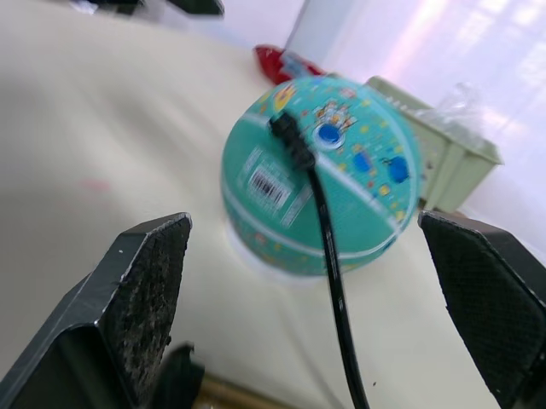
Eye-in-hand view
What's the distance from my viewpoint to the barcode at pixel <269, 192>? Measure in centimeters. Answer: 24.3 centimeters.
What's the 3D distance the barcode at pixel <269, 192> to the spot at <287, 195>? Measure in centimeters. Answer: 1.5 centimeters.
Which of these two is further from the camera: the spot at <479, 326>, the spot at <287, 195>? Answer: The spot at <287, 195>.
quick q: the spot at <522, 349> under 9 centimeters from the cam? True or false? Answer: True.
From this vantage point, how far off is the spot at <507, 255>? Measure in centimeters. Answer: 6.7 centimeters.
